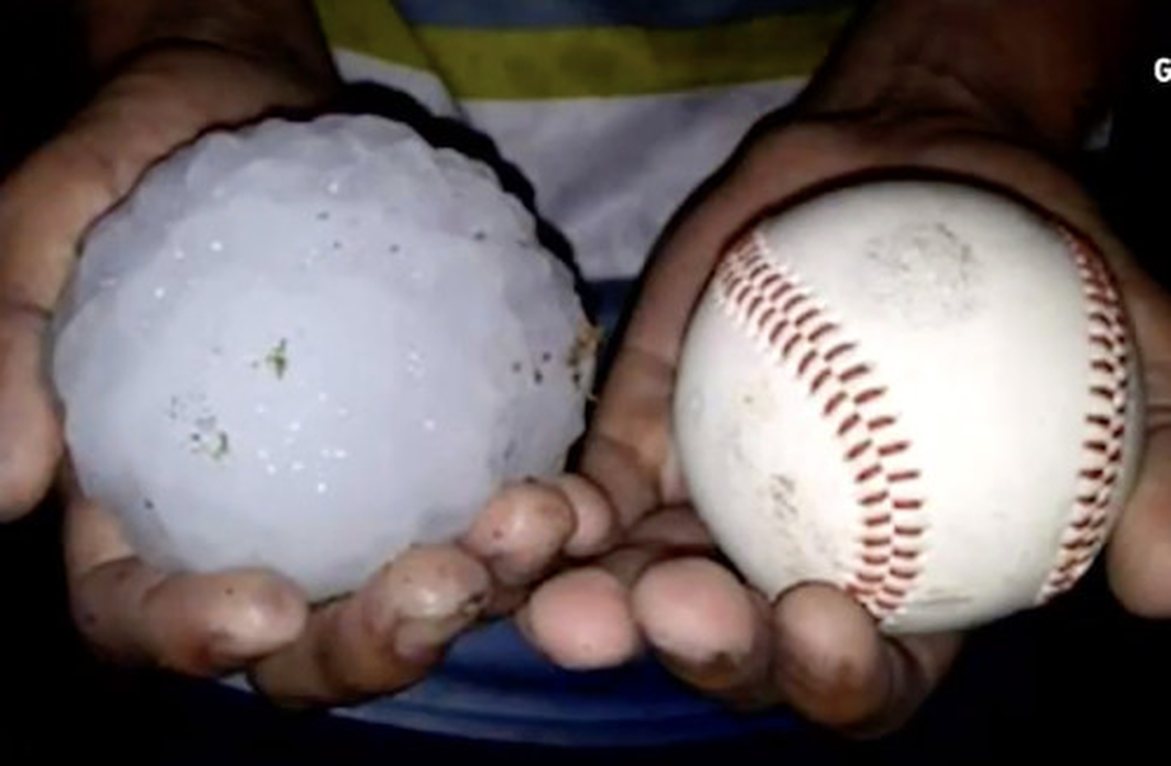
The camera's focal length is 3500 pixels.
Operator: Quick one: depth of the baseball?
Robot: 54.4 cm.
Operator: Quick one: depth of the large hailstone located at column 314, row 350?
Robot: 54.8 cm.
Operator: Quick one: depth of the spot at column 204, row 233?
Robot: 55.6 cm.
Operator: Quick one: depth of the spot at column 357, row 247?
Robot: 55.5 cm.
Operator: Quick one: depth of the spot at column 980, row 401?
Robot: 54.3 cm.
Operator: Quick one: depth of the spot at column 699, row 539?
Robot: 59.7 cm.
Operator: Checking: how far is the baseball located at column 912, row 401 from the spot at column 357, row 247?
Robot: 9.1 cm.
